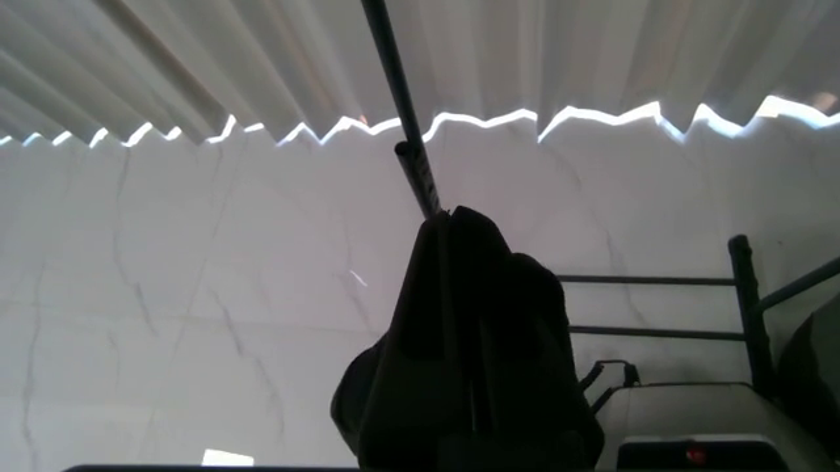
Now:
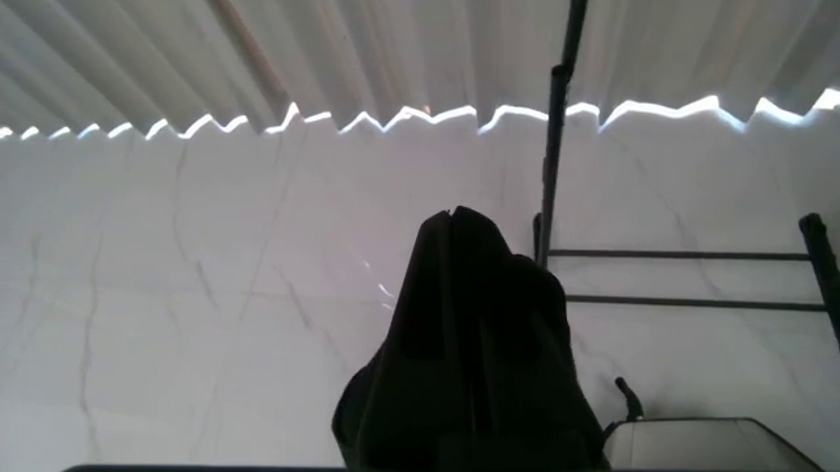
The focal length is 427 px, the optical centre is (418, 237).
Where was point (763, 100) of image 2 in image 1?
[702, 108]
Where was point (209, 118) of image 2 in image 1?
[150, 127]
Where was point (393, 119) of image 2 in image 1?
[331, 130]
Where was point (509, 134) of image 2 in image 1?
[449, 144]
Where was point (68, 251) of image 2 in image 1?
[12, 271]
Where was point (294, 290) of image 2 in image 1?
[229, 313]
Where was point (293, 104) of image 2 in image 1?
[230, 114]
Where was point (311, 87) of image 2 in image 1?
[237, 101]
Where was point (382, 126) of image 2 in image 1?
[319, 138]
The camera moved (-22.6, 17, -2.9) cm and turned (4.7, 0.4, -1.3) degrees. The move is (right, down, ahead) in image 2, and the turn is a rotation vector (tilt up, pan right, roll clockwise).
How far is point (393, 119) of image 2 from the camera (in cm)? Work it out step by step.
Same point in image 1: (331, 130)
Lens distortion: small
Corrected for the turn = (331, 130) rotated by (-4.7, -0.4, 1.3) degrees = (331, 164)
Shift in x = 331 − 393 = -62 px
Pixels from centre = 331 − 418 = -87 px
Depth = (focal length × move right − pixels from centre × move ahead) / shift = (427 × (-22.6) − (-87) × (-2.9)) / (-62) = (-9650.2 − 252.3) / (-62) = -9902.5 / (-62) = 159.7 cm
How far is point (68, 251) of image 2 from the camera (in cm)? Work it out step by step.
Same point in image 1: (12, 271)
Lens distortion: too large to triangulate
Depth by eye ≈ 157.4 cm
